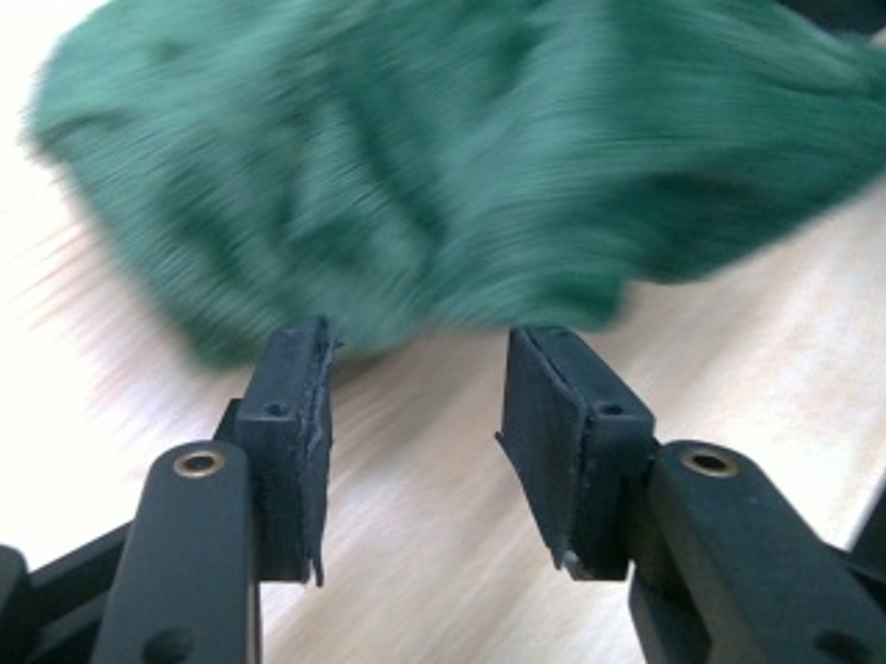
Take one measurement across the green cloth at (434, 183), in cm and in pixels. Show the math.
Actual size ≈ 13.3 cm
Edge pixels: (73, 183), (865, 183)
Size in the image = 865 − 73 = 792 px
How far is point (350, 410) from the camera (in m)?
0.156
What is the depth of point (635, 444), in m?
0.070
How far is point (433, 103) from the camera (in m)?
0.121
